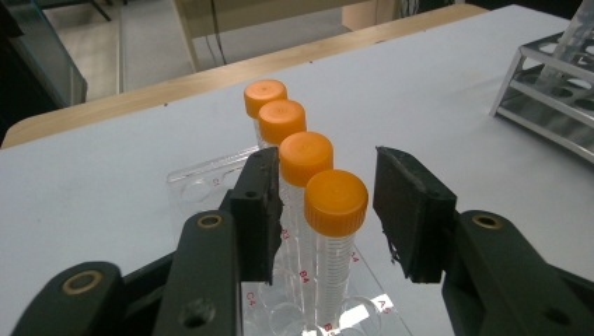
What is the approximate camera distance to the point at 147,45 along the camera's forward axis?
7.561 ft

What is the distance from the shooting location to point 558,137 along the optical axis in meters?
0.258

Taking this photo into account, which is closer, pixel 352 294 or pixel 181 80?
pixel 352 294

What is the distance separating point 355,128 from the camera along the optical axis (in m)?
0.312

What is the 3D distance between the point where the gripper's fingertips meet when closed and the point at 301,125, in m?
0.028

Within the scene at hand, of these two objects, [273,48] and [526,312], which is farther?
[273,48]

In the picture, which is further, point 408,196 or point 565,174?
point 565,174

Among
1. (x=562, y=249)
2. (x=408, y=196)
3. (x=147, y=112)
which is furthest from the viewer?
(x=147, y=112)

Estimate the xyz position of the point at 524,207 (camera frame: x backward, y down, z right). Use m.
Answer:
(-0.231, 0.030, 0.174)

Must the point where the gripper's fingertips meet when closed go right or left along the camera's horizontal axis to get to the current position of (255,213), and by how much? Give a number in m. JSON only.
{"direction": "left", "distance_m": 0.020}

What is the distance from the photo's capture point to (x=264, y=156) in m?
0.097

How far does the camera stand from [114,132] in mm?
335

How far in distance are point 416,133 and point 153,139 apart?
271mm

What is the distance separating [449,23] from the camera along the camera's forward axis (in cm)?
53.8

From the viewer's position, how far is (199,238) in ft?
0.214

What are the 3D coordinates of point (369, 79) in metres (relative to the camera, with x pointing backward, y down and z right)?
(-0.379, -0.112, 0.090)

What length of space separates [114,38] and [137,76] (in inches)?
32.47

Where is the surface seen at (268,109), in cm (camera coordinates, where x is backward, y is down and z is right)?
(-13.1, -2.5, -1.2)

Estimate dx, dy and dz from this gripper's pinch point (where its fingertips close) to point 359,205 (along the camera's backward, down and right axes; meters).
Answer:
(0.023, 0.009, 0.008)

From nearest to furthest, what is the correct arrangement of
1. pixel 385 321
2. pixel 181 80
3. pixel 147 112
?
pixel 385 321
pixel 147 112
pixel 181 80

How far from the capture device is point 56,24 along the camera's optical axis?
2.787m

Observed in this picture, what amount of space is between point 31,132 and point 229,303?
467 millimetres

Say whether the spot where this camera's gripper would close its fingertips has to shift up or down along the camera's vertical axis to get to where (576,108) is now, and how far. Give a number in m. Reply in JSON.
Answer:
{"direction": "up", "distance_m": 0.050}

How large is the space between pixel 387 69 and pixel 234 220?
14.80 inches

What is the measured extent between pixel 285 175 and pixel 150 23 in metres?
3.138

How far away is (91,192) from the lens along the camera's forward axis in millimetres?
271

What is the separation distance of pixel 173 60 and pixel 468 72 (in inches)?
82.36
